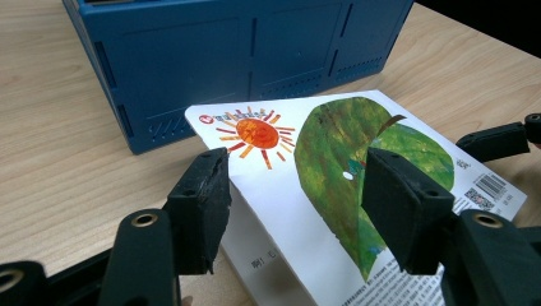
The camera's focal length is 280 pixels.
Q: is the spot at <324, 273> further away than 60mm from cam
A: Yep.
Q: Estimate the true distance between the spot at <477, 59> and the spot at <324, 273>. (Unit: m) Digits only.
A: 0.390
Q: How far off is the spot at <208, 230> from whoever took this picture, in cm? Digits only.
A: 7.4
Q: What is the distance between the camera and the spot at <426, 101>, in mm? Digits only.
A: 265
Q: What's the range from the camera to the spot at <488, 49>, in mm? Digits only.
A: 376
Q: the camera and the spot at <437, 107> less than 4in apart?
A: Nope.
